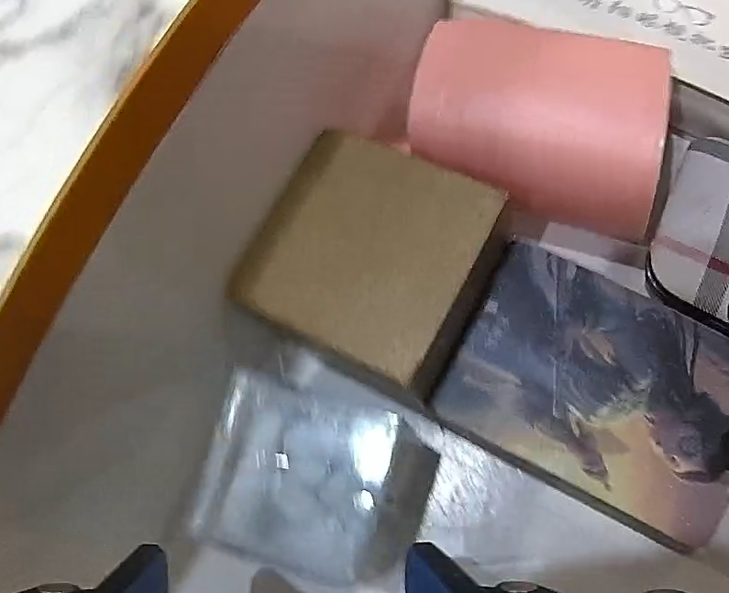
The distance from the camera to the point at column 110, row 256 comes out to 14 centimetres.
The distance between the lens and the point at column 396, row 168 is 18 centimetres.
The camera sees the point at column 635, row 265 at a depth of 20 centimetres.
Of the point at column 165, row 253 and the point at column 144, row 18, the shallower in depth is the point at column 165, row 253.
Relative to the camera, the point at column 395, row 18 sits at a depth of 20 centimetres.
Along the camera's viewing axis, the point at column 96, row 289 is 14 centimetres out.
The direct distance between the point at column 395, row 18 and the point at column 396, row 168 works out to 5 centimetres.
